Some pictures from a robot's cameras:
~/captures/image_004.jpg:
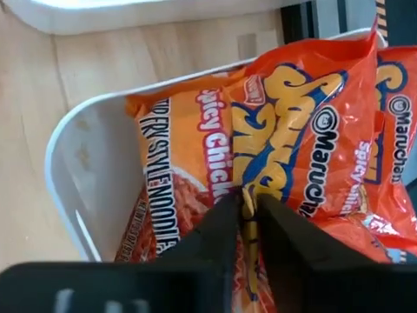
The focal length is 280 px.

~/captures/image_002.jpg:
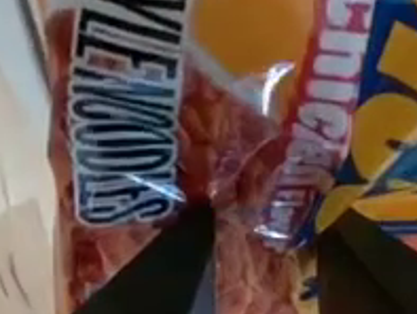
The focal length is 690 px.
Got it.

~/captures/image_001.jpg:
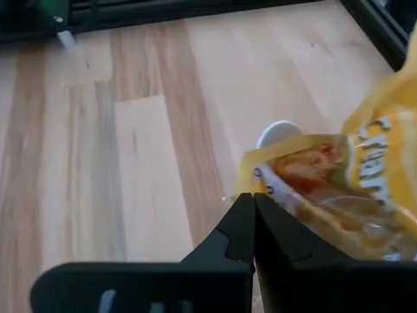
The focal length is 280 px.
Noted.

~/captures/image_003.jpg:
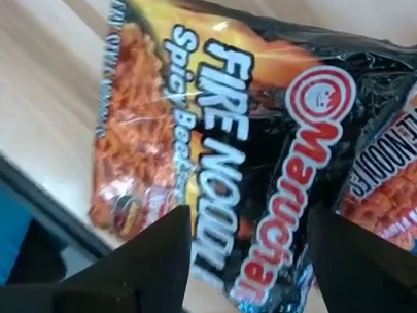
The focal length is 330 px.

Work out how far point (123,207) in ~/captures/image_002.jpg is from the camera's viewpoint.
9.9 cm

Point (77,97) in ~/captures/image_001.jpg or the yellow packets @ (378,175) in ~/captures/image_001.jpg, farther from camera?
point (77,97) in ~/captures/image_001.jpg

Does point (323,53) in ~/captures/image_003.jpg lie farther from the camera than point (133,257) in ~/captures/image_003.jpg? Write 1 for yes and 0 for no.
1

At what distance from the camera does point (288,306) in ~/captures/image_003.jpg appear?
12.4 cm

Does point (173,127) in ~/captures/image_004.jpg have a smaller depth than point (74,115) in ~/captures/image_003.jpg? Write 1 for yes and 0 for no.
1

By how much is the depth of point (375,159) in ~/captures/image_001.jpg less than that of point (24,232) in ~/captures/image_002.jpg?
13.5 cm

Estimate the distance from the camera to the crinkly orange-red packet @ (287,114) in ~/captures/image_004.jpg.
10.8 cm

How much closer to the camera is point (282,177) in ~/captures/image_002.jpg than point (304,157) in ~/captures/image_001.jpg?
2.2 cm

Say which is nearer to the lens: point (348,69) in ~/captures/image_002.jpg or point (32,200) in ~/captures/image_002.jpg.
point (348,69) in ~/captures/image_002.jpg

